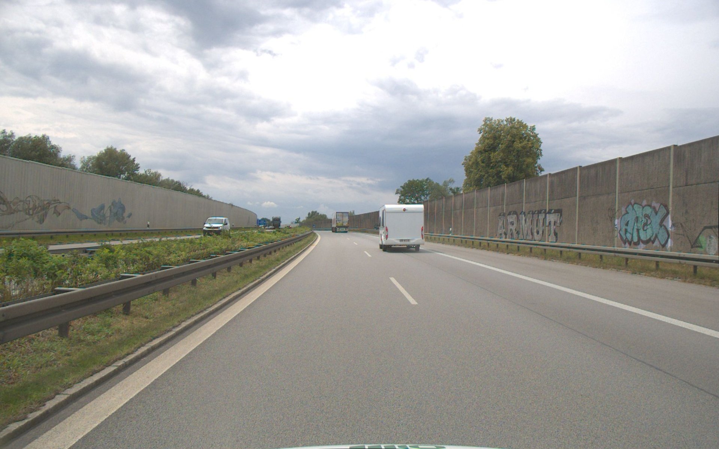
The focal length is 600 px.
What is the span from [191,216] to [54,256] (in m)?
68.1

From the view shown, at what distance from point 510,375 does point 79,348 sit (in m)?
4.67

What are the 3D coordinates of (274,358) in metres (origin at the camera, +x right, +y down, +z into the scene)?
(-1.06, 1.53, 7.06)

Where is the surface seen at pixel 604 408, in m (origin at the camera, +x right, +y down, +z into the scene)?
(2.03, 1.51, 5.13)

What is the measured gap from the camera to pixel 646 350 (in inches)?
291

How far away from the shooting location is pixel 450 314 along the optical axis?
34.2 feet

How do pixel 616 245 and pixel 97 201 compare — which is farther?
pixel 97 201

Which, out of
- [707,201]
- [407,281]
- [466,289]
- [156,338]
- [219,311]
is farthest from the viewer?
[707,201]

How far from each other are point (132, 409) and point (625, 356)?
5.34 metres

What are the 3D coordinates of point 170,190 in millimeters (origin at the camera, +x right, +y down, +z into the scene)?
(-20553, -3044, 63677)

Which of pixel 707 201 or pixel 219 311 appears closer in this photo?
pixel 219 311

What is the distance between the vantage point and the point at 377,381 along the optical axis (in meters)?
5.97

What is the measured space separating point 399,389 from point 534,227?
104 ft

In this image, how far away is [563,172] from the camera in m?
31.8

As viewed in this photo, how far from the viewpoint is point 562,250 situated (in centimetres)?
2786

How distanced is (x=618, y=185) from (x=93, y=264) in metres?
22.2

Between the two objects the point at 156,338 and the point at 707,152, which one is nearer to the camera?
the point at 156,338

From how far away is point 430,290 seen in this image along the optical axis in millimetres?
14092

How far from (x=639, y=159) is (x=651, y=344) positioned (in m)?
18.3

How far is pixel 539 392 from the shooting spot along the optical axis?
5.58 metres

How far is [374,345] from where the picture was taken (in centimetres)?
770

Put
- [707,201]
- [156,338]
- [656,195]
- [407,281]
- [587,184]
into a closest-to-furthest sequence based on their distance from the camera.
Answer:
[156,338] < [407,281] < [707,201] < [656,195] < [587,184]

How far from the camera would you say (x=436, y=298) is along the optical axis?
12668 mm
